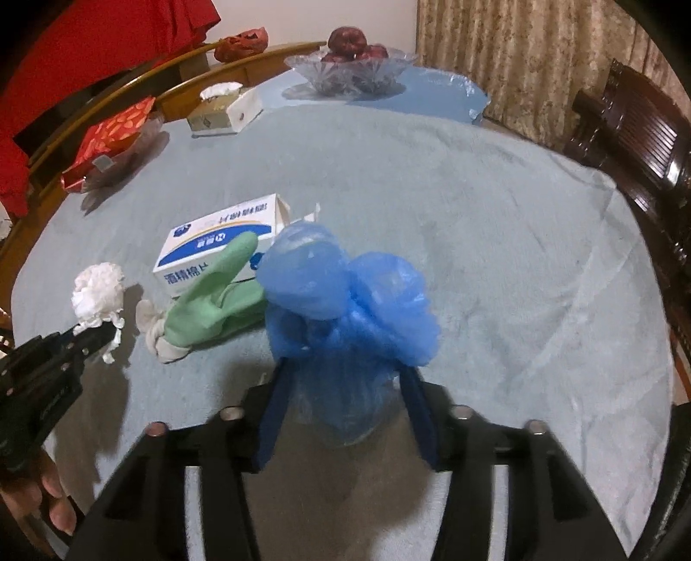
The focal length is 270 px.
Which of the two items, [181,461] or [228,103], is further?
[228,103]

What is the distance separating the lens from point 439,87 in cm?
46.3

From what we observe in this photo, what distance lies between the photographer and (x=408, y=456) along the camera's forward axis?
121mm

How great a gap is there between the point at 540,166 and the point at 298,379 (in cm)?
35.5

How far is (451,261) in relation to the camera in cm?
18.5

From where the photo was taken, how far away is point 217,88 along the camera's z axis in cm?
31.5

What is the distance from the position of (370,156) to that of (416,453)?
0.913 feet

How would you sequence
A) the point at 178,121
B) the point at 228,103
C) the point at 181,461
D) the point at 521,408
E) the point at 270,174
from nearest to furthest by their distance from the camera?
the point at 181,461, the point at 521,408, the point at 270,174, the point at 228,103, the point at 178,121

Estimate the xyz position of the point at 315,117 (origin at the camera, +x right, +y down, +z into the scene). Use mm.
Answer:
(-46, -267, 333)

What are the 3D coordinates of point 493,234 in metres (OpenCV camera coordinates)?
(0.125, -0.051, 0.196)

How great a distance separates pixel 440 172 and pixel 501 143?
0.120m

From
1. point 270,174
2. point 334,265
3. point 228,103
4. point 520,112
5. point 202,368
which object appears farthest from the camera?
point 520,112

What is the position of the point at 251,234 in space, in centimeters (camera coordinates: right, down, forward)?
(-4.7, -3.0, 12.5)

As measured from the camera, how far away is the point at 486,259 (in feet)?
0.602

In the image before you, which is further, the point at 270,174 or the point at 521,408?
the point at 270,174

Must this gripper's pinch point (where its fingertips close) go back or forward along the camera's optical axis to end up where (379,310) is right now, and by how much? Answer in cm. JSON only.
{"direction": "back", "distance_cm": 3.3}

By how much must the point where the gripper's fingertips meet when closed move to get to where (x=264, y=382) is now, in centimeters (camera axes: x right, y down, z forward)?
(-5.1, 1.7, 2.1)

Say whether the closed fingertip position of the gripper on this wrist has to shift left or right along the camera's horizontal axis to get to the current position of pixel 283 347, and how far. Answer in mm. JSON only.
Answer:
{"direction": "left", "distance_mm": 28}

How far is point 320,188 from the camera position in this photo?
0.240 metres

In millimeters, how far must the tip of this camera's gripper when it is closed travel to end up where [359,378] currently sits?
20

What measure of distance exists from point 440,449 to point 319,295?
2.51 inches

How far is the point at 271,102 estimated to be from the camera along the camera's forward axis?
431 millimetres

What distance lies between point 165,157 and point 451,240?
1.603ft

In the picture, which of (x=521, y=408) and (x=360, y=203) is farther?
(x=360, y=203)

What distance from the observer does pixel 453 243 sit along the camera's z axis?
193 millimetres

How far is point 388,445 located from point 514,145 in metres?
0.362

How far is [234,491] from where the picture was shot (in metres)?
0.045
